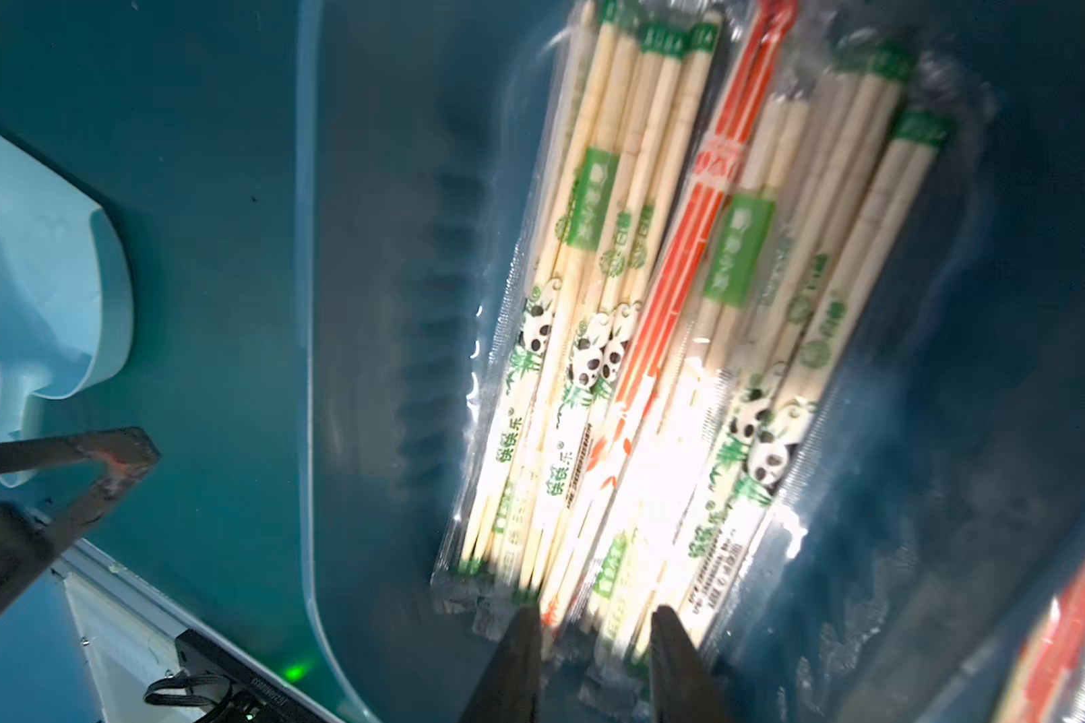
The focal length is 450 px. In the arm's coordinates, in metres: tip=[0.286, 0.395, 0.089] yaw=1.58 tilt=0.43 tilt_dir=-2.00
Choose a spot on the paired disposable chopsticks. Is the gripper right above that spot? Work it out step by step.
Paired disposable chopsticks: at (644, 339)
Spot straight below the gripper: (654, 509)
Offset right in the image ≈ -0.006 m
Offset up in the image ≈ 0.051 m
Image right, in the arm's axes = (cos(yaw), sin(yaw)) = (cos(1.58), sin(1.58)) = (-0.009, 1.000)
Image up, in the arm's axes = (-sin(yaw), cos(yaw)) = (-1.000, -0.009)
Move = offset right × image right + offset up × image up = -0.006 × (-0.009, 1.000) + 0.051 × (-1.000, -0.009) = (-0.051, -0.006) m
Target = tip + move = (0.286, 0.395) + (-0.051, -0.006) = (0.235, 0.389) m
Distance to move = √((-0.051)² + (-0.006)²) = 0.051 m
Lined up (within 0.02 m)? 0.051 ≥ 0.02, so no
